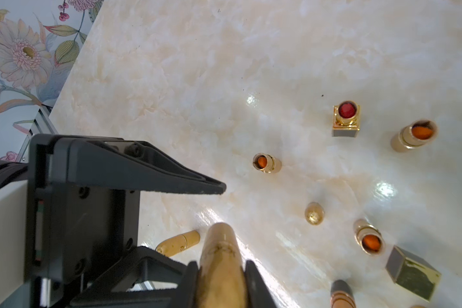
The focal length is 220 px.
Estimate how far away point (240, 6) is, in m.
0.317
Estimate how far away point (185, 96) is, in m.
0.344
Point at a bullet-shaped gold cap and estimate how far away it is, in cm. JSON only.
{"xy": [222, 288], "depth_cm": 7.3}
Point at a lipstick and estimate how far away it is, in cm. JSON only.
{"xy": [346, 127], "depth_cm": 20.3}
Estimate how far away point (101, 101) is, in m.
0.444
